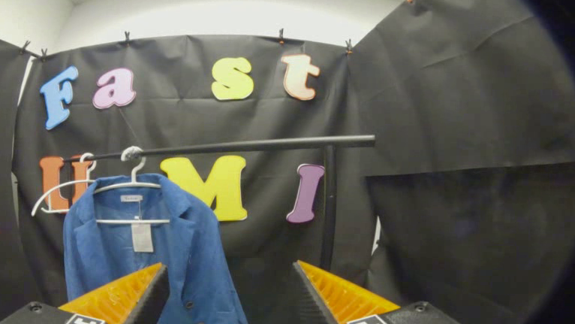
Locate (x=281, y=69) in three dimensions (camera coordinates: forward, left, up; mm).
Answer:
(1079, 7, 495)

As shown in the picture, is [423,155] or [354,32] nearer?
[423,155]

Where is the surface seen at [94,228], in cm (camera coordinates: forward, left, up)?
(38.9, 41.8, -16.9)

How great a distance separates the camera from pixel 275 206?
3.244ft

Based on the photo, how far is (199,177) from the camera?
910mm

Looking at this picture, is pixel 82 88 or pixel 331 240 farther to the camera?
pixel 82 88

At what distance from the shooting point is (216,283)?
46.2 cm

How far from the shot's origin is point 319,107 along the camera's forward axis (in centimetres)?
110.9

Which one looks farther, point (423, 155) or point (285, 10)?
point (285, 10)

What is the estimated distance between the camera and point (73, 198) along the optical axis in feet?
2.32

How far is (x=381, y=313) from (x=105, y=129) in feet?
3.64

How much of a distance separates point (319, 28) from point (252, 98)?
709 millimetres

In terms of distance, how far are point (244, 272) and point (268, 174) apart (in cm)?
51.0

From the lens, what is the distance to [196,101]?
3.143 feet

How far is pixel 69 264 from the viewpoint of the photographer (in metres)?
0.35

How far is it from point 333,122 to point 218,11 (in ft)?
3.36

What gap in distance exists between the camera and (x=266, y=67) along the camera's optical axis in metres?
1.07
